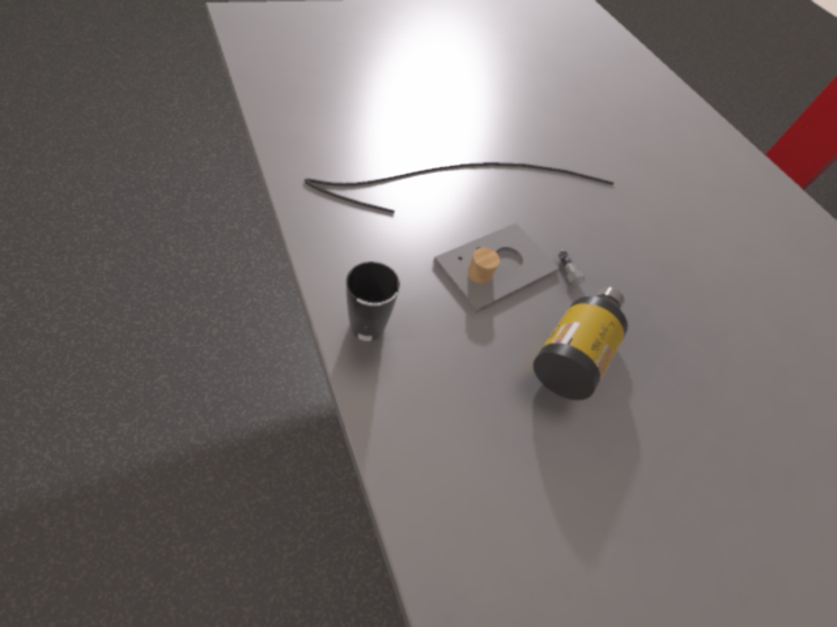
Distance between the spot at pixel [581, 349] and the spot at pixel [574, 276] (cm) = 15
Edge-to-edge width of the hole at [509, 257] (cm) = 4
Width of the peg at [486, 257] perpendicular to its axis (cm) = 3
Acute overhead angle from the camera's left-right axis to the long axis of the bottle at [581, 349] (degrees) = 54
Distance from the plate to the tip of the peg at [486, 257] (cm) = 3
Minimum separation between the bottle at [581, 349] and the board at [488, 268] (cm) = 6
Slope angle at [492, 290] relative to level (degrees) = 1
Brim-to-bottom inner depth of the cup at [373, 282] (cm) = 7
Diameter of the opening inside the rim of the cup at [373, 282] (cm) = 5
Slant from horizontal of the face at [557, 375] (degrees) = 90
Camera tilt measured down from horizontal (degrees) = 55
